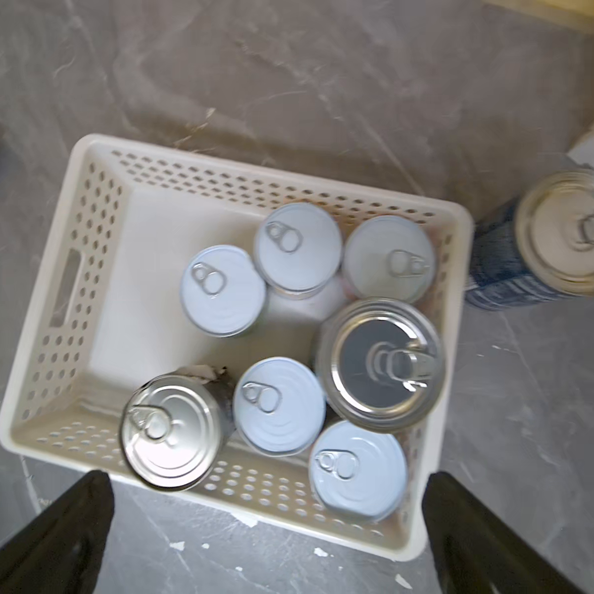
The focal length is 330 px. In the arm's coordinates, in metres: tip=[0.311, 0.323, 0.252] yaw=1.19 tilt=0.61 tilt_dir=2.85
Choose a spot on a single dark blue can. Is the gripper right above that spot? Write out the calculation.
Single dark blue can: at (557, 241)
Where the gripper would land: (276, 398)
Offset right in the picture ~ 0.196 m
Offset up in the picture ~ 0.108 m
Picture right, in the arm's axes = (cos(yaw), sin(yaw)) = (cos(1.19), sin(1.19)) = (0.372, 0.928)
Picture up, in the arm's axes = (-sin(yaw), cos(yaw)) = (-0.928, 0.372)
Move = offset right * picture right + offset up * picture up = 0.196 * (0.372, 0.928) + 0.108 * (-0.928, 0.372) = (-0.027, 0.222) m
New position = tip + move = (0.311, 0.323) + (-0.027, 0.222) = (0.284, 0.545) m
Length of the move = sqrt((-0.027)**2 + 0.222**2) = 0.224 m
Lined up (within 0.02 m)? 0.224 >= 0.02, so no
